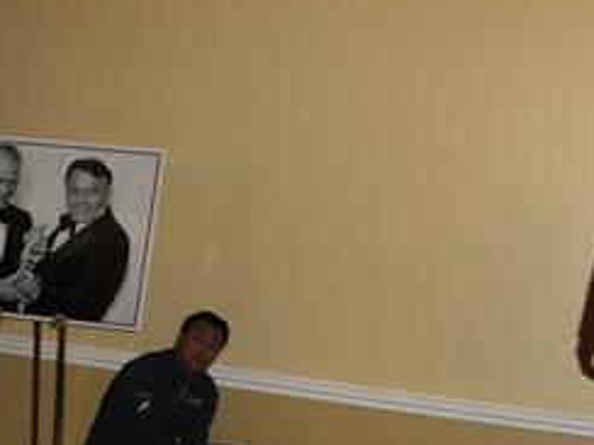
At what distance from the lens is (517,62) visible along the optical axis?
5138 mm

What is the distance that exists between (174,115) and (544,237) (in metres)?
1.58

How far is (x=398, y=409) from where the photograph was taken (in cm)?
516

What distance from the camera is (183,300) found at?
5536 mm

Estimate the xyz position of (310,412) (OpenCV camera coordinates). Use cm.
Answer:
(5, 73, 528)

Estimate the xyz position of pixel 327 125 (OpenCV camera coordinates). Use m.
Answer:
(0.12, -0.37, 5.37)

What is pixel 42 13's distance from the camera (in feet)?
19.4

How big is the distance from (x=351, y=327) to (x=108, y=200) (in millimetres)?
1094

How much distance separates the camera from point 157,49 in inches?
223

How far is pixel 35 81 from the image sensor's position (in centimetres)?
589

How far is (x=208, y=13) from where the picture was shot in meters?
5.60

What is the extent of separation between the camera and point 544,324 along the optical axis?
505 centimetres

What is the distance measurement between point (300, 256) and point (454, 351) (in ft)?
2.32

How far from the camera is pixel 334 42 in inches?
212

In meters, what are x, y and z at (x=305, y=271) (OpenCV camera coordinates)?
(0.03, 0.19, 5.36)

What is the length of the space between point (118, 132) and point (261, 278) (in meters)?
0.89

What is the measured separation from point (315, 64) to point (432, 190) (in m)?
0.69

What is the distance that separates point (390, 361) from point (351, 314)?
236 millimetres
